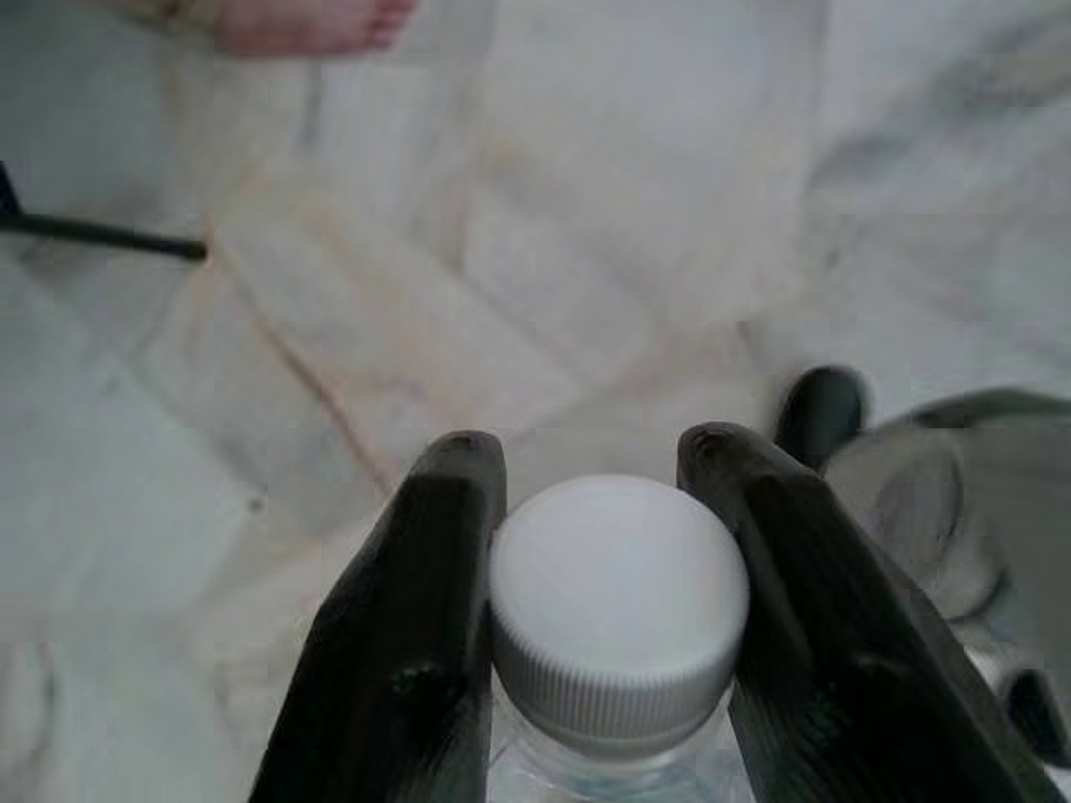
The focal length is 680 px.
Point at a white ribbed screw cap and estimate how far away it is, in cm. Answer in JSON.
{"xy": [616, 606], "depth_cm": 6.8}
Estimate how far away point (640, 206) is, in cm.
67.0
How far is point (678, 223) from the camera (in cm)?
66.2
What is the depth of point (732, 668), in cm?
6.9
